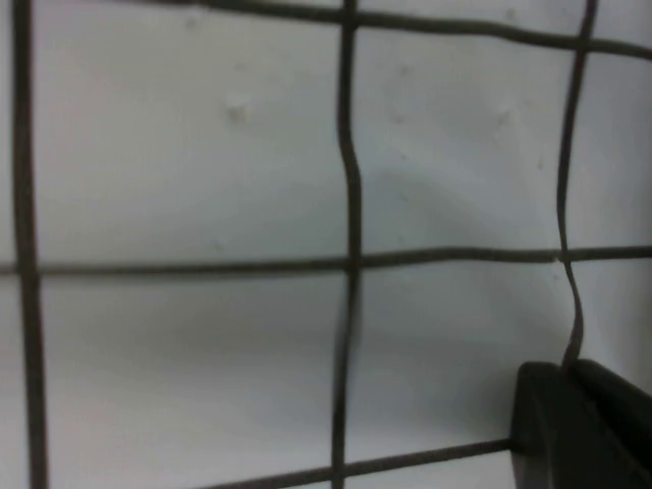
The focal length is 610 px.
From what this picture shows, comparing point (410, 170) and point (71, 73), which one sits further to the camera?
point (410, 170)

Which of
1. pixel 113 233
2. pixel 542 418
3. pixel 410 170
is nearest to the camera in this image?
pixel 542 418

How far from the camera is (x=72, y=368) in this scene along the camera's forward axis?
4.46 inches

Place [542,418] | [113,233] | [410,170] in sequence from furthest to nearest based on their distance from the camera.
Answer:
[410,170], [113,233], [542,418]

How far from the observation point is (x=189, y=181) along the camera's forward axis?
0.117 m

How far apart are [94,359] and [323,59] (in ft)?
0.239

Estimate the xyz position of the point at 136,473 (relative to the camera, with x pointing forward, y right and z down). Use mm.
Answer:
(120, -36, 43)

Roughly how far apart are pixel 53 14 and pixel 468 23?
8.4cm

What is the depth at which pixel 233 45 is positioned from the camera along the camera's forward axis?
0.385 ft

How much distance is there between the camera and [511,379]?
0.490 feet

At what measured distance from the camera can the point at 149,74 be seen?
0.368 feet

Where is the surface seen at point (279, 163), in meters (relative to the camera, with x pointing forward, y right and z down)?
(0.123, -0.009, -0.018)

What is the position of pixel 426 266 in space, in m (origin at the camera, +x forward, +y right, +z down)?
(0.137, 0.023, 0.003)

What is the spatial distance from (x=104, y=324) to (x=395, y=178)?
6.6cm

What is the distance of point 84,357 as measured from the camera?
0.373 ft

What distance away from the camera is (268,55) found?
0.120m

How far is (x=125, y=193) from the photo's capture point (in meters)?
0.113

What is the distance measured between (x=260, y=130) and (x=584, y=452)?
3.12 inches

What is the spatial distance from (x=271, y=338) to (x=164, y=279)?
0.025 m

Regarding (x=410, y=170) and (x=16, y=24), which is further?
(x=410, y=170)

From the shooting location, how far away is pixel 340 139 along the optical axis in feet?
0.418

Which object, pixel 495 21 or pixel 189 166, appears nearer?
pixel 189 166

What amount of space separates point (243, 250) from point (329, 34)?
4.7 cm
